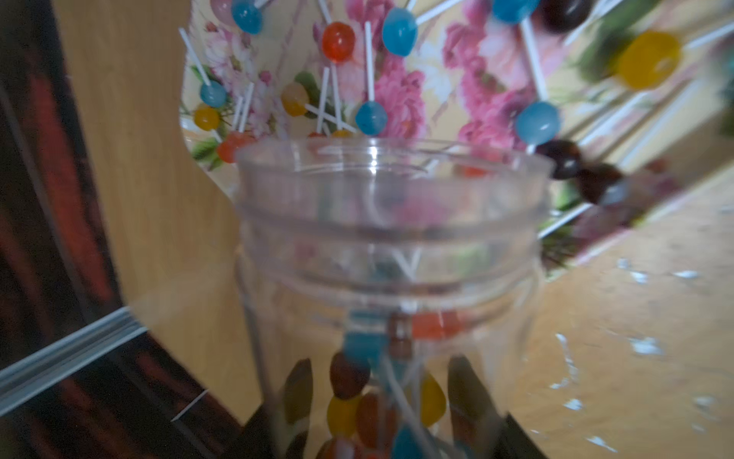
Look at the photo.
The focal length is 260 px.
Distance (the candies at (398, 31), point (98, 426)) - 64.8 cm
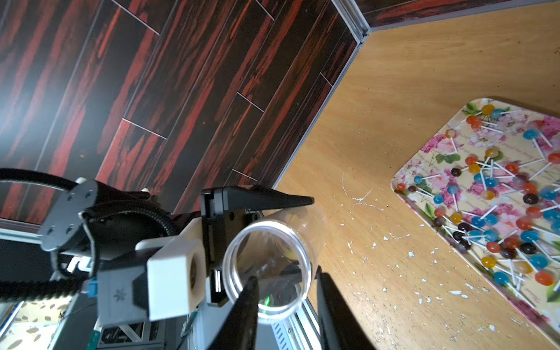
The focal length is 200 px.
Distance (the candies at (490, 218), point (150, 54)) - 77.2 cm
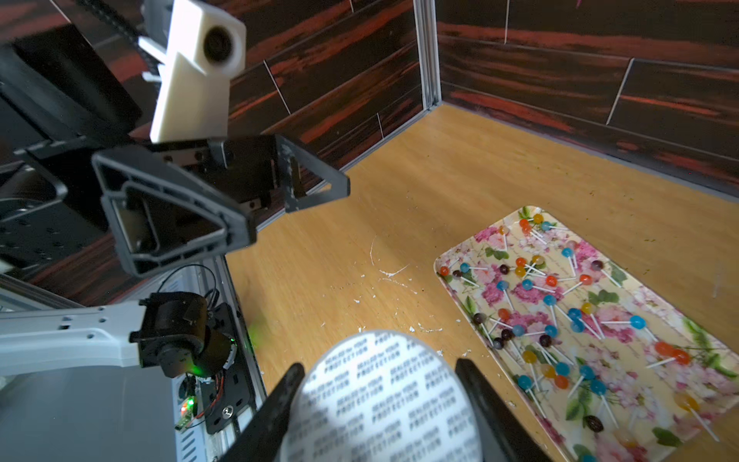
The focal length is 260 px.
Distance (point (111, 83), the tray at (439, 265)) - 41.8 cm
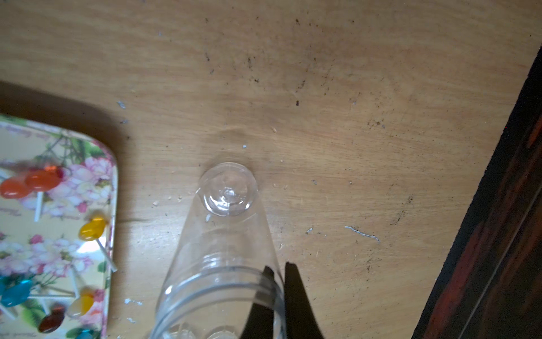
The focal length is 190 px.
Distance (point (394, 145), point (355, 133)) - 5.4 cm
